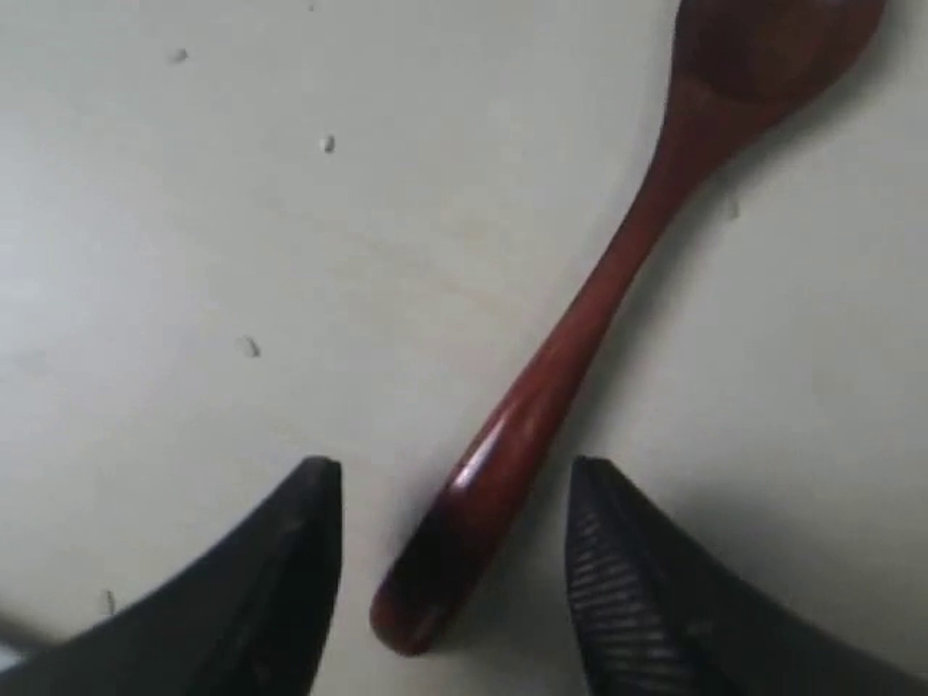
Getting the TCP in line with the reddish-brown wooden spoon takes 6 centimeters to the right and 7 centimeters up.
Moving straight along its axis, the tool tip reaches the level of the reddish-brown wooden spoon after 5 centimeters.
